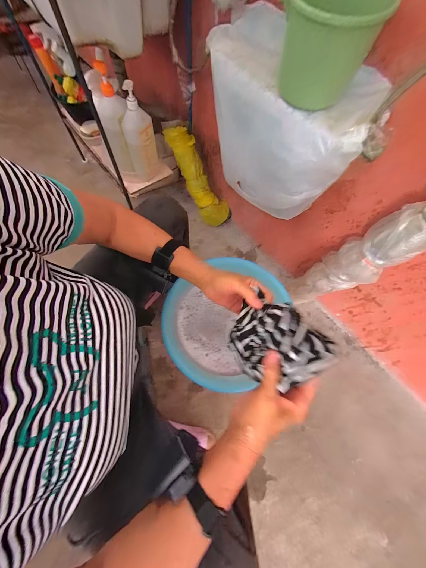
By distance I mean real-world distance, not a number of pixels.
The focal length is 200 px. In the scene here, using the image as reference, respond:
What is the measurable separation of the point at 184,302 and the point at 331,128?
498 mm

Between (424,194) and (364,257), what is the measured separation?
0.155 metres

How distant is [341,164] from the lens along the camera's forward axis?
409 mm

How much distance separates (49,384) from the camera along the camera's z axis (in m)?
0.197

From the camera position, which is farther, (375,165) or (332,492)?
(332,492)

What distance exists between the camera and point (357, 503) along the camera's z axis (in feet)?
2.076

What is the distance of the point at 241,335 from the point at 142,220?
265 millimetres

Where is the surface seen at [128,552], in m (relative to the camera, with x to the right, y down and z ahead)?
(-0.093, 0.295, 0.215)

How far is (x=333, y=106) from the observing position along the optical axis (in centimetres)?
36.3

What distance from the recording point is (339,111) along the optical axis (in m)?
0.357

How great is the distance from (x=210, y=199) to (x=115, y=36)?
49.7 cm

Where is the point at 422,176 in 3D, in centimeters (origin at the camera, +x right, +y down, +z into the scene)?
(41.8, -21.4, 39.1)

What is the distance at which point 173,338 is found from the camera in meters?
0.526

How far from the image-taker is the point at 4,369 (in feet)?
0.544

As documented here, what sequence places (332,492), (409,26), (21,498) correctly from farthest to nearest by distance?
(332,492), (409,26), (21,498)

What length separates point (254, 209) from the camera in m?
0.889

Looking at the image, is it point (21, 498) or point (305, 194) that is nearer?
point (21, 498)

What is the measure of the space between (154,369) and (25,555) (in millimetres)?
596

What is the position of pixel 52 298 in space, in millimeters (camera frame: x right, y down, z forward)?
(-181, 16, 221)

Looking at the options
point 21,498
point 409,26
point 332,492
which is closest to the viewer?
point 21,498

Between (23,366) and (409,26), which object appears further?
(409,26)

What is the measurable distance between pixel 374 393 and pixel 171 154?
1.284 meters

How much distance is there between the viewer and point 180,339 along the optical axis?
1.739 ft
